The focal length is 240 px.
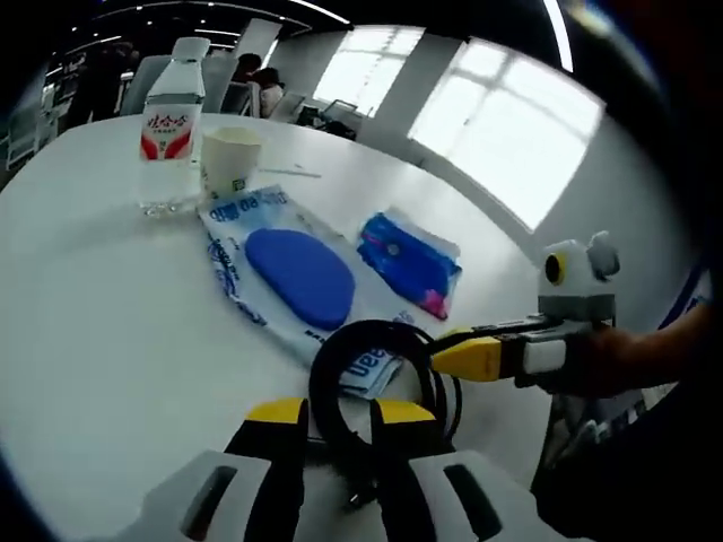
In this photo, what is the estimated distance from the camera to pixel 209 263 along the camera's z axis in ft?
0.59

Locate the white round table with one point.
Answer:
[90, 328]

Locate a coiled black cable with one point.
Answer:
[379,330]

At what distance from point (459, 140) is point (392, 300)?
9.291 ft

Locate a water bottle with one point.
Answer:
[170, 124]

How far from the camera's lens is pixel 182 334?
13.2 centimetres

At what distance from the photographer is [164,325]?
12.8cm

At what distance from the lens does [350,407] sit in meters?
0.15

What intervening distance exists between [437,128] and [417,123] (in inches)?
12.51

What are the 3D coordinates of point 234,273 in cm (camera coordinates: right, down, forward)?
(-9.3, -1.1, 17.7)

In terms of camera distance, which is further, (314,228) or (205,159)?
(314,228)

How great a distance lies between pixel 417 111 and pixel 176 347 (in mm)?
3362

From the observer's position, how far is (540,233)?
1572 mm

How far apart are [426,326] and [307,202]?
22.4cm

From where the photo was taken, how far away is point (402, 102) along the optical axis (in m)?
2.46

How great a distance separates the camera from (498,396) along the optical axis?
0.21 m

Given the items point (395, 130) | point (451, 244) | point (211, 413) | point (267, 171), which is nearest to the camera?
point (211, 413)

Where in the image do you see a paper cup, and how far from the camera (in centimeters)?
[229, 162], 18.5 centimeters

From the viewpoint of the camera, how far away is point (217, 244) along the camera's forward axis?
0.615ft

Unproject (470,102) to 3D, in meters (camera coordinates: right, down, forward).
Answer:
(1.371, -2.116, 1.861)

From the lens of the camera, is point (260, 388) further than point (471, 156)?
No

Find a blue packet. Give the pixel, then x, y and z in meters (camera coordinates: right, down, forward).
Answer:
(409, 261), at (0.069, -0.030, 0.275)
